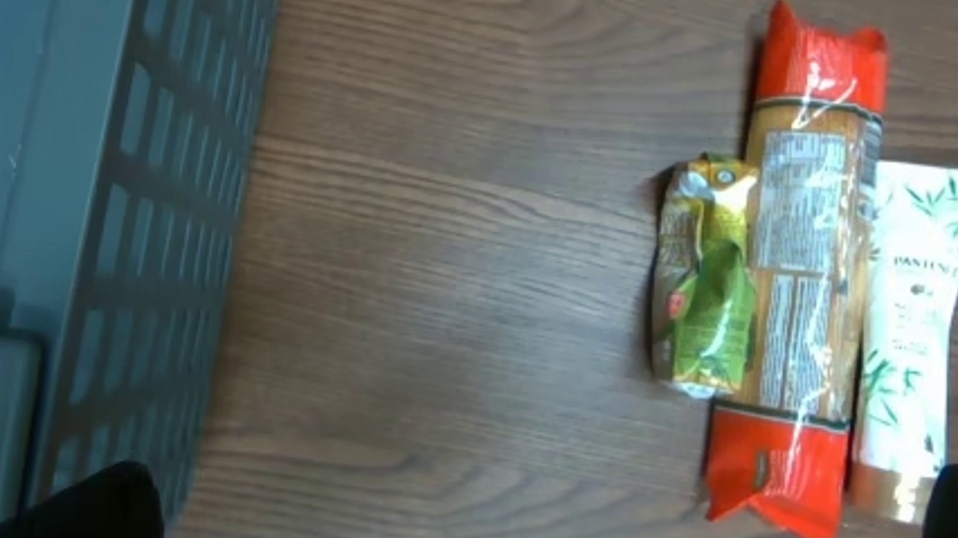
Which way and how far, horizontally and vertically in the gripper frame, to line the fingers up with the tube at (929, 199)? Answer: The alignment correction needed for the tube at (929, 199) in gripper coordinates is 9.5 inches right and 3.8 inches down.
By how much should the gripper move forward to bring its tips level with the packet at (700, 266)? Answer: Around 11.1 inches to go.
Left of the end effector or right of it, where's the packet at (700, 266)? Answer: I'd say right.
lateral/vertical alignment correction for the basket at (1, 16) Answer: You'd go 11.5 inches left and 0.4 inches up.
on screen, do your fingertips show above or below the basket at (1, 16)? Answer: The fingertips appear below the basket at (1, 16) in the photo.
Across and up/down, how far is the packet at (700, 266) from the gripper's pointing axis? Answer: The gripper should go 3.6 inches right and 4.5 inches down.
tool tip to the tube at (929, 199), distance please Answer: About 16.8 inches.
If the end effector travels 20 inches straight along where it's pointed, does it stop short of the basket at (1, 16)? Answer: No
